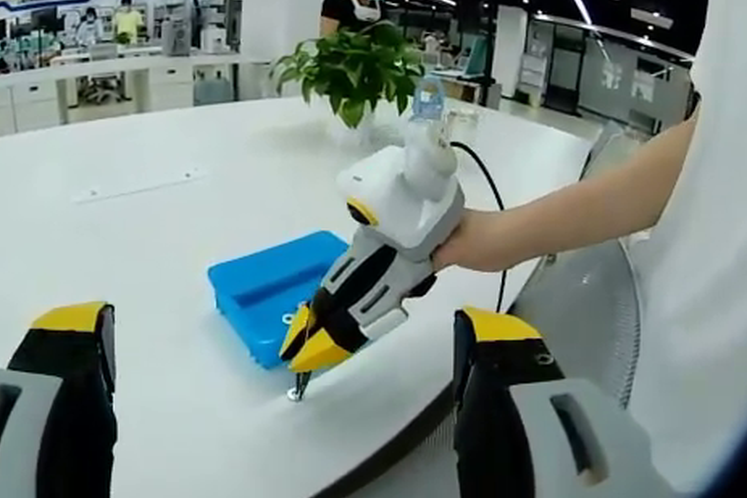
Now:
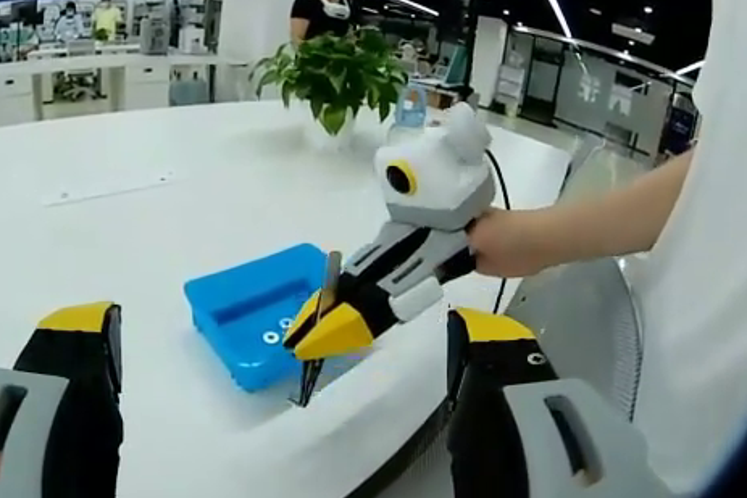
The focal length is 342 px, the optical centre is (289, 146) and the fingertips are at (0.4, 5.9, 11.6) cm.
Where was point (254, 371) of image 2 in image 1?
[272, 349]
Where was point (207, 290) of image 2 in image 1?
[230, 275]
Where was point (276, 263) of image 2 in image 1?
[295, 249]
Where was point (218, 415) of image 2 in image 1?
[238, 391]
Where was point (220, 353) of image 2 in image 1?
[241, 334]
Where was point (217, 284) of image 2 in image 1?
[239, 269]
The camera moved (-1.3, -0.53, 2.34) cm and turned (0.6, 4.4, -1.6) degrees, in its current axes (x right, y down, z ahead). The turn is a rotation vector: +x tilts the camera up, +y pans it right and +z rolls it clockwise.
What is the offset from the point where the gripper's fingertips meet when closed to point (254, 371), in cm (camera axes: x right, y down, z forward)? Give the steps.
In image 1: (272, 349)
Lens distortion: too large to triangulate
Estimated depth ≈ 23.1 cm
Right of the camera ≈ -2.8 cm
Down from the camera ≈ 18.1 cm
From the fingertips = (right, down, depth) - fingertips = (-2.8, 18.1, 23.1) - (0.4, 5.9, 11.6) = (-3.2, 12.2, 11.5) cm
If I closed now, would that point be between the fingertips? no
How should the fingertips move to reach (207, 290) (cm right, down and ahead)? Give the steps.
In image 1: (230, 275)
Lens distortion: too large to triangulate
Estimated depth ≈ 32.1 cm
Right of the camera ≈ -8.4 cm
Down from the camera ≈ 14.8 cm
From the fingertips = (right, down, depth) - fingertips = (-8.4, 14.8, 32.1) - (0.4, 5.9, 11.6) = (-8.8, 8.9, 20.5) cm
If I closed now, would that point be between the fingertips? no
